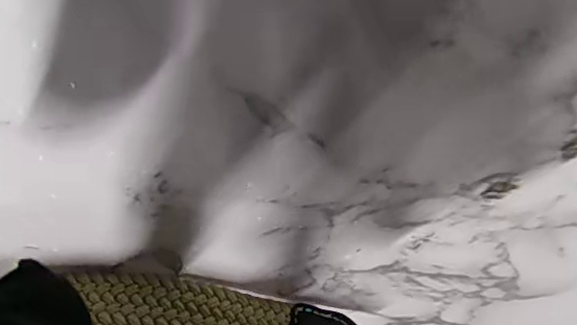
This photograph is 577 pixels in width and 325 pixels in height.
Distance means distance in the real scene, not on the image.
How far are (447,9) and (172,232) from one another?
0.096 meters

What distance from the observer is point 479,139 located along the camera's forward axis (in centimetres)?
14.8

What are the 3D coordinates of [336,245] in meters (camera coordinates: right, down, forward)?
(0.015, 0.027, 0.181)

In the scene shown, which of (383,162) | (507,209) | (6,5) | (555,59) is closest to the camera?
(6,5)

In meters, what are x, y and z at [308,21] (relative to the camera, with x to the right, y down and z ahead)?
(0.004, -0.026, 0.117)

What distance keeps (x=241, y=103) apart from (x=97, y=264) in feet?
0.262

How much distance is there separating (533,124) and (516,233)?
5.0 cm

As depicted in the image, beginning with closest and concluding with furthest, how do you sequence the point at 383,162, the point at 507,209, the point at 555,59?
the point at 555,59
the point at 383,162
the point at 507,209

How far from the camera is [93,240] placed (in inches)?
6.69

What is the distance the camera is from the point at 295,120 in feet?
0.451

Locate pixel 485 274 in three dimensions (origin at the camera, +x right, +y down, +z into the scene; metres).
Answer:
(0.069, 0.040, 0.203)

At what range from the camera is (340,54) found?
4.88 inches

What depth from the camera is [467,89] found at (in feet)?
0.441

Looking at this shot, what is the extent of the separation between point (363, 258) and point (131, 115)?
94 mm

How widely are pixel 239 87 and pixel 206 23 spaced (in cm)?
1.7

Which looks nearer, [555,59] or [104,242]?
[555,59]

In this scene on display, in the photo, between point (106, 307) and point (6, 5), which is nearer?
point (6, 5)

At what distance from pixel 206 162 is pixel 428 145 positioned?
55 mm

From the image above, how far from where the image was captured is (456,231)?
18.1 cm

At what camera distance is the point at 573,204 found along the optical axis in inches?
6.80

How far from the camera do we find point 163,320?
0.173 metres

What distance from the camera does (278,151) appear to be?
0.145m

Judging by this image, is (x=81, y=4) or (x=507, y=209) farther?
(x=507, y=209)
